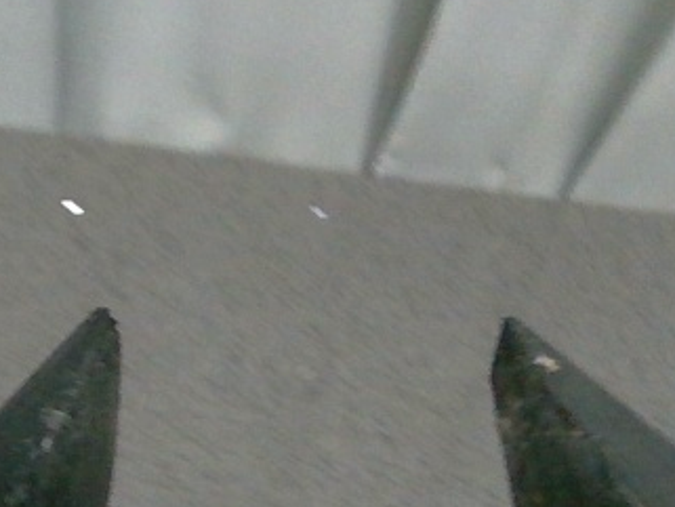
farther from camera: the point at (200, 17) than the point at (11, 339)? Reply YES or NO. YES
Range to the point at (528, 230)? Its depth is about 52.4 centimeters.
How much more distant than the point at (348, 487) is the point at (577, 221)? Roughly 18.7 centimeters.
Tell me how far it is between the point at (348, 487) and the point at (577, 221). 26.2 centimeters
Given 62 centimeters, is the point at (266, 409) nearer the camera than that? Reply YES or NO. YES
What's the camera depth reading for the point at (257, 154)? About 50.9 centimeters from the camera.
Could you tell me how far apart the point at (11, 339) and the point at (200, 17) really are? Around 20.0 centimeters, point to point.
